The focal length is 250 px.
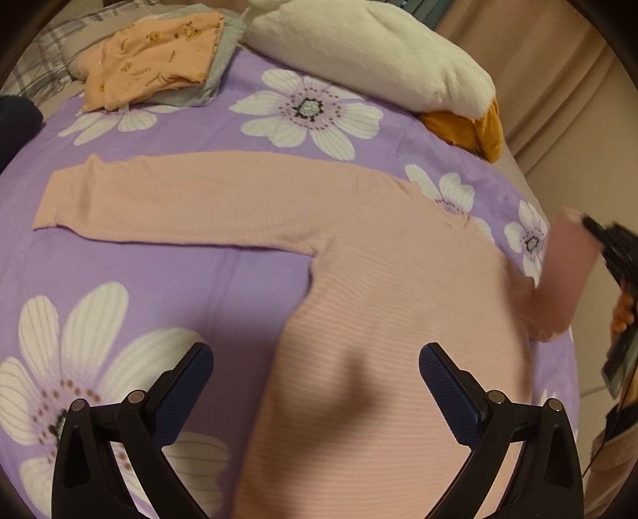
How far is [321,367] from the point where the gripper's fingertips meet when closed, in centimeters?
5.7

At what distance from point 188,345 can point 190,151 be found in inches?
8.98

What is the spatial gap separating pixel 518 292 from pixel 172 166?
0.56m

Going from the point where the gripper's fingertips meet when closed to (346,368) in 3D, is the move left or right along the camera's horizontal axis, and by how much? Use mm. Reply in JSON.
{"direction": "right", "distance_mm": 22}

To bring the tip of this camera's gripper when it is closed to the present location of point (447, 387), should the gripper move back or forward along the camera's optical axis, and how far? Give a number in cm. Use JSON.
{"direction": "back", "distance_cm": 5.3}

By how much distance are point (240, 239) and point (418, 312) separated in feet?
0.61

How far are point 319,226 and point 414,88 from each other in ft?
1.04

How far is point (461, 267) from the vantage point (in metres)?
0.30

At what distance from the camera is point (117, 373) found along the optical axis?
0.12 meters

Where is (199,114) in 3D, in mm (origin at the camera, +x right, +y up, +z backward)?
(-180, 241, -283)

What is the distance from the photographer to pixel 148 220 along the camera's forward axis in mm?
181

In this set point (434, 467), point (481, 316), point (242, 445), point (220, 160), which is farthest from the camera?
point (481, 316)

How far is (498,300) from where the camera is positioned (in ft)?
0.99

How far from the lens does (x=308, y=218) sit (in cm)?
24.8

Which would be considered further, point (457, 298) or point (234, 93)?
point (234, 93)

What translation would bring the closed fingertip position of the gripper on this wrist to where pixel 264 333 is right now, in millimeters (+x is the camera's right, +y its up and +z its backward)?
(-40, -10, -48)

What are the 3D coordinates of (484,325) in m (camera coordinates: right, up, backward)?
(0.216, -0.067, -0.263)

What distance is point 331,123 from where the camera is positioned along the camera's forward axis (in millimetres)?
355

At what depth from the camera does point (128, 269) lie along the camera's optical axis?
0.522 ft

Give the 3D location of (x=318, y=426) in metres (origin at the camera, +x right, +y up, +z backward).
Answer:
(0.000, -0.110, -0.153)

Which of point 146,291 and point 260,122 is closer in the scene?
point 146,291

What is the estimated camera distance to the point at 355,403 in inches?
6.70

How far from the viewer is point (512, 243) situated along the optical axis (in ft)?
1.40

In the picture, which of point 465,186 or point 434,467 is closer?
point 434,467

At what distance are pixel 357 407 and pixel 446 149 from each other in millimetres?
448

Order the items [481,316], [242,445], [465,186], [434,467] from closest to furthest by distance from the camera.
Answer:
[242,445]
[434,467]
[481,316]
[465,186]

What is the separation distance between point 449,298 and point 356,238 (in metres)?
0.13
